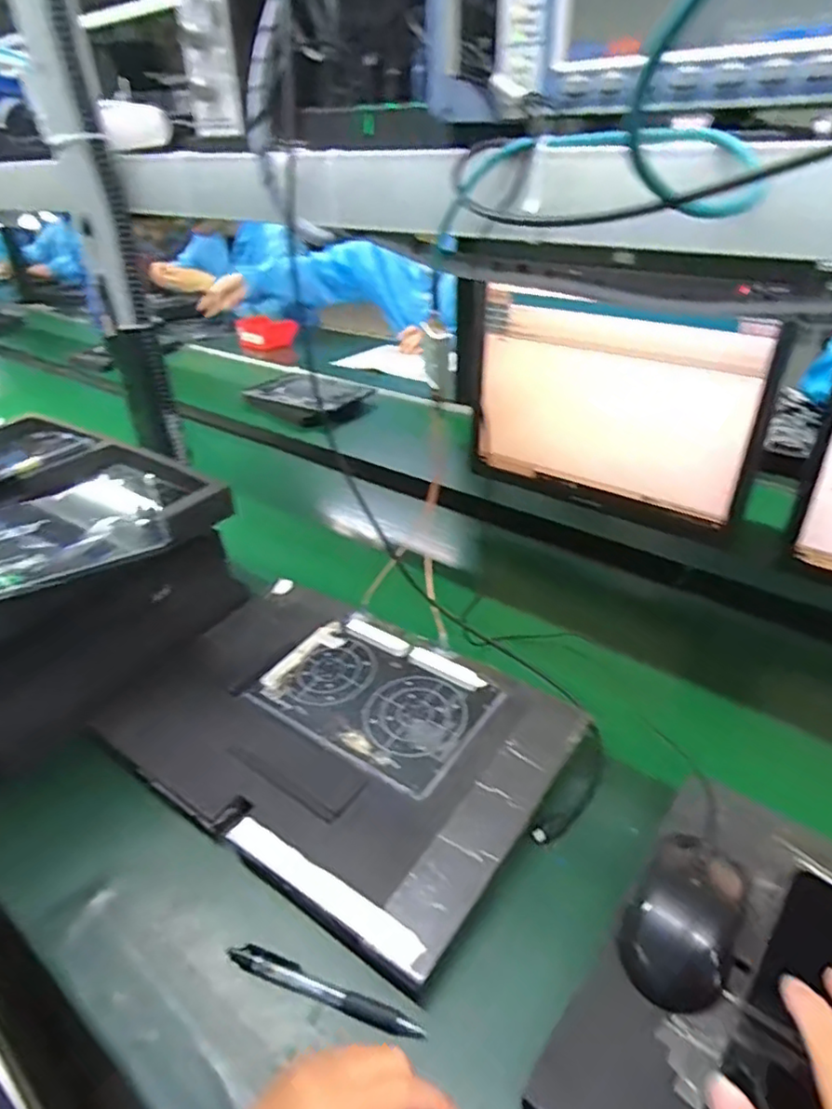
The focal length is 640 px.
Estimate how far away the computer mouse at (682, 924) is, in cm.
41.2
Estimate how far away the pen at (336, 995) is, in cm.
42.0
